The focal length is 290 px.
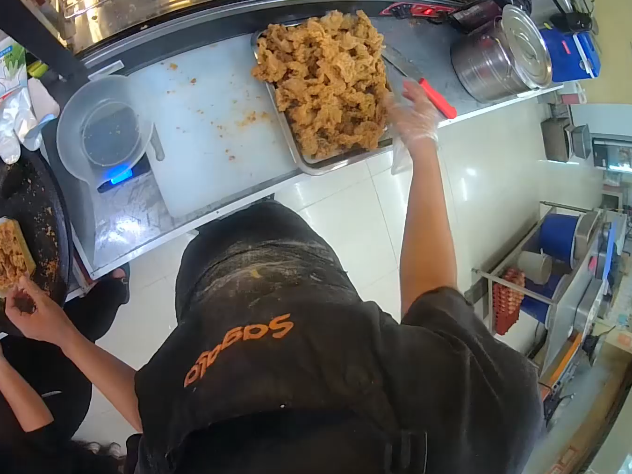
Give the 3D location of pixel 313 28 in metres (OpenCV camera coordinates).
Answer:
(0.000, -0.333, 0.374)

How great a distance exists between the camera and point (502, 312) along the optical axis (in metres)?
2.00

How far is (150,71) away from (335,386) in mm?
534

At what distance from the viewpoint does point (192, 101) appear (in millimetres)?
420

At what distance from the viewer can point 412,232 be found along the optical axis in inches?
16.58

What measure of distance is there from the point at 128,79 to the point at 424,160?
1.709ft

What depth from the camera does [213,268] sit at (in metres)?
0.41

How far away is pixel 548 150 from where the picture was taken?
2.44 metres

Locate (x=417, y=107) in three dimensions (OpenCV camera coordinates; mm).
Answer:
(169, -212, 418)

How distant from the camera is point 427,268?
15.71 inches

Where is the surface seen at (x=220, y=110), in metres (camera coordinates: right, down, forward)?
(-0.162, -0.217, 0.440)

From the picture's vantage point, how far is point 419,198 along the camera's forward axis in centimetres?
42.6

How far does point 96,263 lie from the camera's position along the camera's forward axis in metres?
0.41

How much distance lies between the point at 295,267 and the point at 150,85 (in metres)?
0.40

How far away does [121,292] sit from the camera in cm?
113.9
